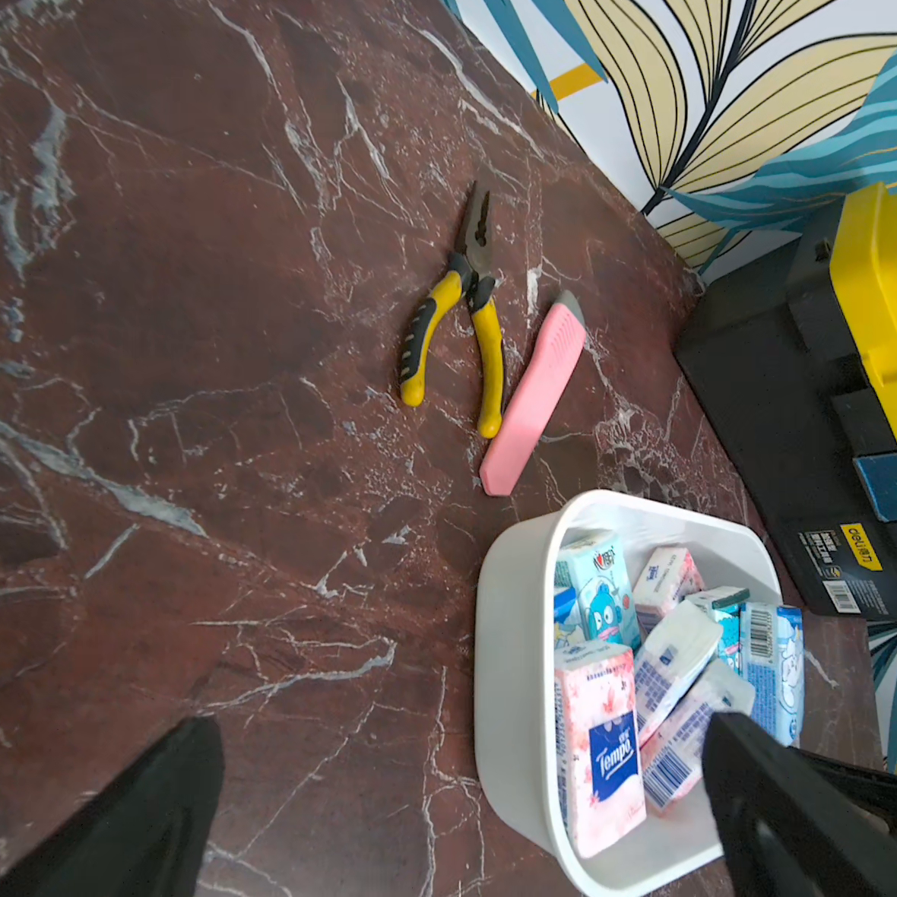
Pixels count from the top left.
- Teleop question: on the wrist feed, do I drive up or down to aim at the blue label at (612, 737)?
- down
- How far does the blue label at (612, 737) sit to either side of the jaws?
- right 6.8 cm
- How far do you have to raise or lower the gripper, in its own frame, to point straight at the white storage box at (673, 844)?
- down 17.6 cm
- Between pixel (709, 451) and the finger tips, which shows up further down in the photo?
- the finger tips
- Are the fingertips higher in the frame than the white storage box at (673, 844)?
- yes
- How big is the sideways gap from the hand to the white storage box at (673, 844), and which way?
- right 9.9 cm
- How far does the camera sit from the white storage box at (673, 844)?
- 23.9 cm
